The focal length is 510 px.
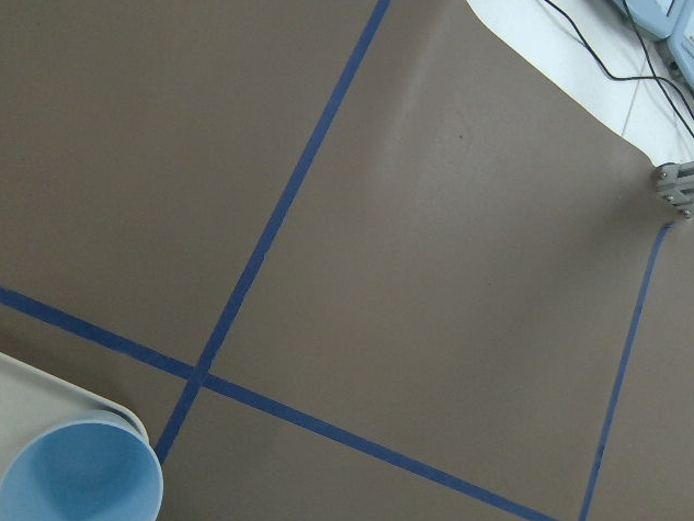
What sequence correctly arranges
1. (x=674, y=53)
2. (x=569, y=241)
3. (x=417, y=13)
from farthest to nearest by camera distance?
(x=674, y=53), (x=569, y=241), (x=417, y=13)

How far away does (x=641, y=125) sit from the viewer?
737mm

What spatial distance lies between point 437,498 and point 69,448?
28.8 centimetres

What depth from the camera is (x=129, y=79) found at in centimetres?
35.6

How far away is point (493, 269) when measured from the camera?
1.555 ft

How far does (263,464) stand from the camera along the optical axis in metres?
0.374

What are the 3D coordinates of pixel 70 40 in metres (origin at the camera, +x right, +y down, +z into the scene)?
(-0.186, -0.148, 0.343)

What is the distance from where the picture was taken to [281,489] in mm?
378

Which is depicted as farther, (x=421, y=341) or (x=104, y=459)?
(x=421, y=341)

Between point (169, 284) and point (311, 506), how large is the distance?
0.650 ft

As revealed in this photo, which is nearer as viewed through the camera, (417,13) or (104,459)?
(104,459)

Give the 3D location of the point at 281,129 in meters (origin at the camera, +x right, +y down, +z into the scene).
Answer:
(-0.051, -0.102, 0.399)

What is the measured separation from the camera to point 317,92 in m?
0.414

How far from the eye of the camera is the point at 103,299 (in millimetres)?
339

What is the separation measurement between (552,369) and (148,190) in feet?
1.300

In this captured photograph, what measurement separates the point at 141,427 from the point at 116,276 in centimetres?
10.1

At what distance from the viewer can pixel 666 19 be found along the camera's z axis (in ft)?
2.393

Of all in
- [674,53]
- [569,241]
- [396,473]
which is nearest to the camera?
[396,473]

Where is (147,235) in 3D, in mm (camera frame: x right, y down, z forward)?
(-138, -17, 353)

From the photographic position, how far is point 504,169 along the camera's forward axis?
48.8 cm

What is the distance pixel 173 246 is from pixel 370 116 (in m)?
0.194

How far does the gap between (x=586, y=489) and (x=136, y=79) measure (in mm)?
541

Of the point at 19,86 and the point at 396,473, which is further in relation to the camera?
the point at 396,473
